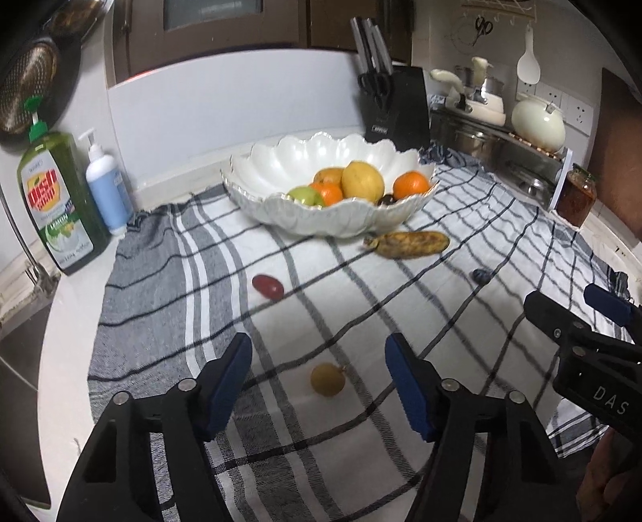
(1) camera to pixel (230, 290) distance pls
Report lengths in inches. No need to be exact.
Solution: 9 in
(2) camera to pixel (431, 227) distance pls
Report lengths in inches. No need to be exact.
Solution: 12 in
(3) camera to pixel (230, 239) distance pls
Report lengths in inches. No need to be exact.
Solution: 11 in
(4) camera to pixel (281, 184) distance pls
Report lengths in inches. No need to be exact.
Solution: 15 in
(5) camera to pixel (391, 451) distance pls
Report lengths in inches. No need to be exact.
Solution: 5 in
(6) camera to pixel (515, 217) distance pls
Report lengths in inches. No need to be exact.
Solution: 13 in
